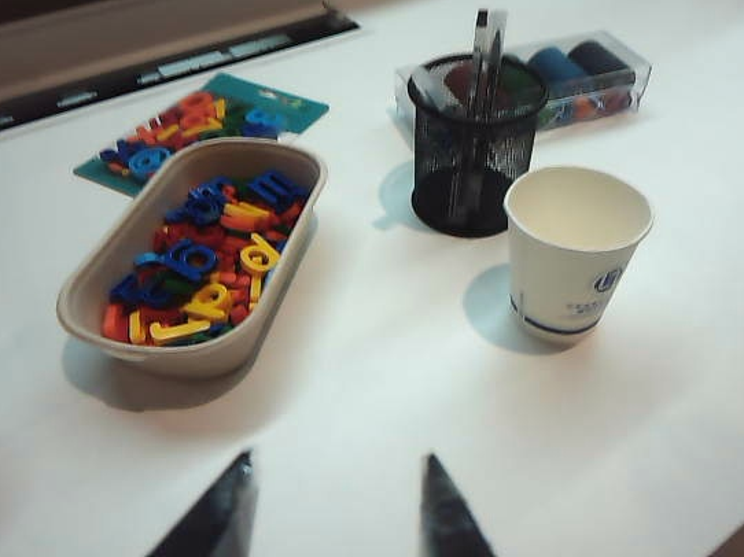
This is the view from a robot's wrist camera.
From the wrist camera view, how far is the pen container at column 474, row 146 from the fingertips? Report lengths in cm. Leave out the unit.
31
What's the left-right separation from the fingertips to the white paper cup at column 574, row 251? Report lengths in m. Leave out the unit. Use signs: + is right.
+0.09
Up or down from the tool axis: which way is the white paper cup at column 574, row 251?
down
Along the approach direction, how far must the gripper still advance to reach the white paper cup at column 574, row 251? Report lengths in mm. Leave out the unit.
194
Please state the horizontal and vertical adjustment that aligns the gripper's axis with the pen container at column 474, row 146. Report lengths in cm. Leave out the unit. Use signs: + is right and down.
(+5, +6)
